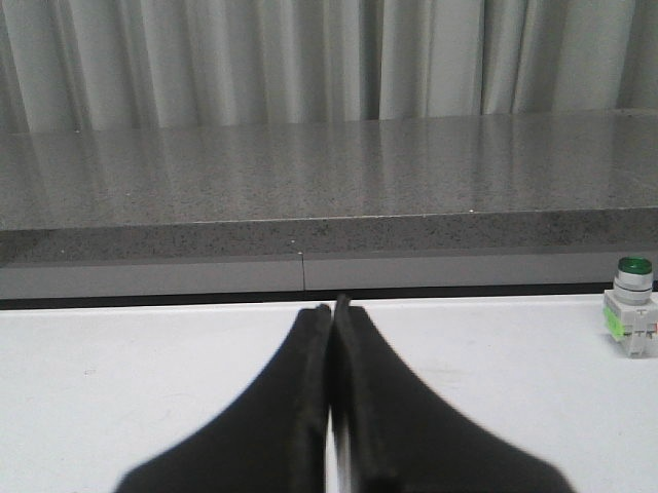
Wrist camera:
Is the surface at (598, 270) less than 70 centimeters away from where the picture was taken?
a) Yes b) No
a
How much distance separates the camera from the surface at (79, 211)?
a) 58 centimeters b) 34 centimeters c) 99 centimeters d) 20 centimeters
a
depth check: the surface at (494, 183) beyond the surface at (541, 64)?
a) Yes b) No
b
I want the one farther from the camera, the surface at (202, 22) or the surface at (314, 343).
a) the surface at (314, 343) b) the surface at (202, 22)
b
